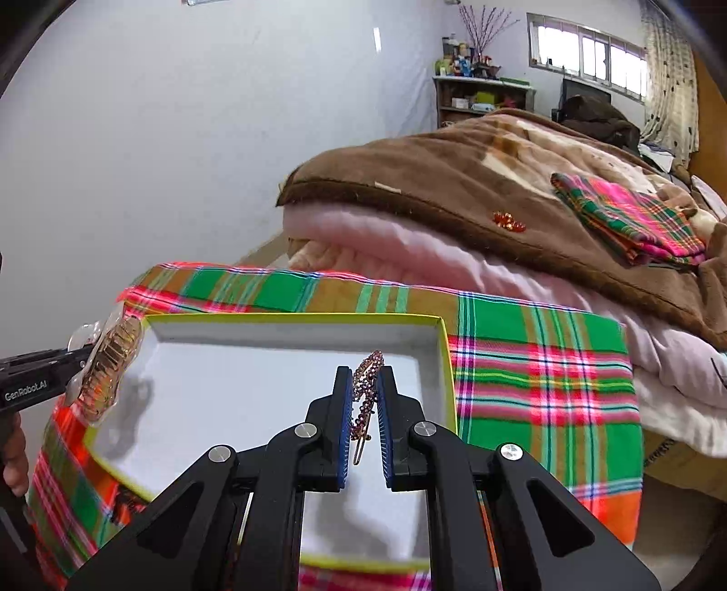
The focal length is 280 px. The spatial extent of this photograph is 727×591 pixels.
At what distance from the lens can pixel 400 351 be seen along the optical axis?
19.6 cm

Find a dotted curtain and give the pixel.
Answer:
(670,77)

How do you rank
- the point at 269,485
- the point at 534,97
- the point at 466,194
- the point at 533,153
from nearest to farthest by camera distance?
the point at 269,485
the point at 466,194
the point at 533,153
the point at 534,97

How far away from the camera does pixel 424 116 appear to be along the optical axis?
1.63m

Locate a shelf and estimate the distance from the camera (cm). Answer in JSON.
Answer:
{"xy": [481, 97], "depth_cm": 152.3}

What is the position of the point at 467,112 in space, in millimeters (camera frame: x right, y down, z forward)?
(785, -1431, 1603)

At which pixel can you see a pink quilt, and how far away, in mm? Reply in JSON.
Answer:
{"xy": [409, 245], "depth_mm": 346}

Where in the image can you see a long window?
(590,49)

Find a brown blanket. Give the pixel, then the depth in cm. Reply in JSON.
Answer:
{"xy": [477, 181], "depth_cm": 41.2}

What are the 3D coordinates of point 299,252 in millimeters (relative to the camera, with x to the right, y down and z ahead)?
(-103, -86, 451)

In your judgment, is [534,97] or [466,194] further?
[534,97]

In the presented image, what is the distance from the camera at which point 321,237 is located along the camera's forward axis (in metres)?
0.42

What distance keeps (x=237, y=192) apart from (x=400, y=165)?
0.77 m

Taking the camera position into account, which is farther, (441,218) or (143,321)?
(441,218)

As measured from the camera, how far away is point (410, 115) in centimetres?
151.2

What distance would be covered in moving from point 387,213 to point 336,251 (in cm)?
10.5

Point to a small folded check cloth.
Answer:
(631,218)

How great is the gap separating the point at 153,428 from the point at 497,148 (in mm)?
759

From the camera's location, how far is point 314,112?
3.319 feet

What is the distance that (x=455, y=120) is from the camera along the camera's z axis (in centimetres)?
173.1

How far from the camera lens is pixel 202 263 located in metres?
0.33

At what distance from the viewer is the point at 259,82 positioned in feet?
2.48

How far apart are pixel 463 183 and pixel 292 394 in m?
0.39
